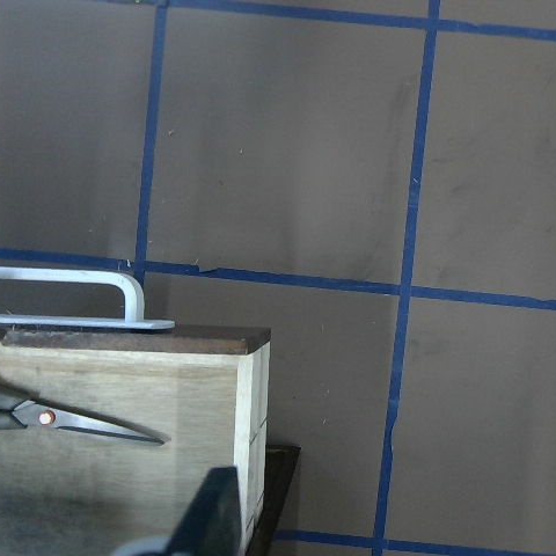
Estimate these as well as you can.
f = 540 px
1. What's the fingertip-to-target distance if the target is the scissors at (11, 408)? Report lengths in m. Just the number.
0.334
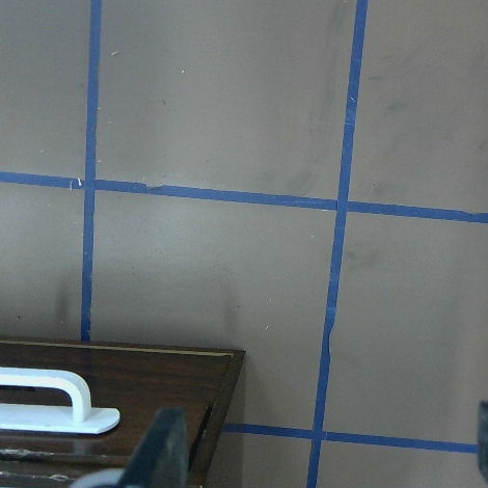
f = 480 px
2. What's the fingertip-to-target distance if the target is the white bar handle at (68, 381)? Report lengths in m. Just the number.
0.265
